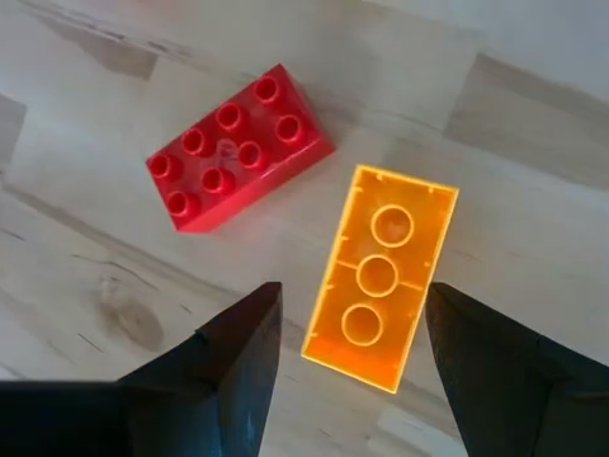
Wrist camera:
Question: If a strip of tape covers one side edge of the picture far enough to hide the orange block located at x=378, y=279 but not the red block located at x=239, y=151, which edge is it on: left or right?
A. right B. left
Answer: A. right

Question: If a crop box centered on the orange block located at x=378, y=279 were slid until it was centered on the red block located at x=239, y=151, would it slide left or right?
A. right B. left
Answer: B. left

